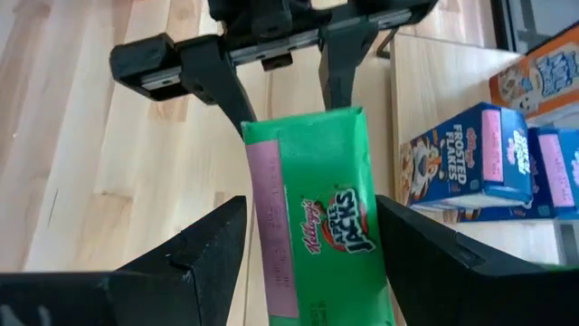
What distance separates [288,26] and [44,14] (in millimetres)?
371

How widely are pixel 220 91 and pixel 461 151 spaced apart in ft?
0.63

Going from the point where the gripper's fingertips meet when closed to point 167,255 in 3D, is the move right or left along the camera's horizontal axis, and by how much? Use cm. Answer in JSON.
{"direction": "left", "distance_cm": 3.7}

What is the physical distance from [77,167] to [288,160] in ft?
1.07

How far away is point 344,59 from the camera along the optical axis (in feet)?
0.53

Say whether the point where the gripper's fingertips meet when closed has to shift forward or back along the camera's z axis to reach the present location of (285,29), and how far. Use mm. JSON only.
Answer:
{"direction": "forward", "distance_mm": 50}

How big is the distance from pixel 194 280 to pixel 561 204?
0.26 meters

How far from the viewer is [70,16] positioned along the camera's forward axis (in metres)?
0.36

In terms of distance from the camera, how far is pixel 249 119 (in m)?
0.17

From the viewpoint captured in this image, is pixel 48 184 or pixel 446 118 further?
pixel 446 118

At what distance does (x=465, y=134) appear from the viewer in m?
0.23

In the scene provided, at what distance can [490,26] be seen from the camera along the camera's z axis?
0.46 m

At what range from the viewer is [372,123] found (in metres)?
0.39

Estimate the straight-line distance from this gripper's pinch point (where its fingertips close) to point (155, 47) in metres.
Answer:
0.12

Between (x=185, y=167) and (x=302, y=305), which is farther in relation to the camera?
(x=185, y=167)

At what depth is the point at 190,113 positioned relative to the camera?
0.35 m

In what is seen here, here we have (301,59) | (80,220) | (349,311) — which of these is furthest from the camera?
(301,59)

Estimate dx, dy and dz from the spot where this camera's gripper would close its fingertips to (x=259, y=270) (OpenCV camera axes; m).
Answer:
(-0.043, 0.102, 0.218)

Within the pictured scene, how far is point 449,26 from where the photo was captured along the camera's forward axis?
1.472 feet

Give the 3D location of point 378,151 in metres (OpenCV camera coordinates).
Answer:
(0.117, -0.013, 0.381)

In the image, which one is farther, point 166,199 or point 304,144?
point 166,199

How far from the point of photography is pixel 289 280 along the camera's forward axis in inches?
3.61

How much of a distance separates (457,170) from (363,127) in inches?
7.16

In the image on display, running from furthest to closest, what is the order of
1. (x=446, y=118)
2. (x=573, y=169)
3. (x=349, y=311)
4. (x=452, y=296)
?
(x=446, y=118)
(x=573, y=169)
(x=349, y=311)
(x=452, y=296)

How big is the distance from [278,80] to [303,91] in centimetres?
3.6

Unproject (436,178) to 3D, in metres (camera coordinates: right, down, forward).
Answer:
(0.131, 0.015, 0.259)

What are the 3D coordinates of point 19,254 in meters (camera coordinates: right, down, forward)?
(-0.271, 0.094, 0.294)
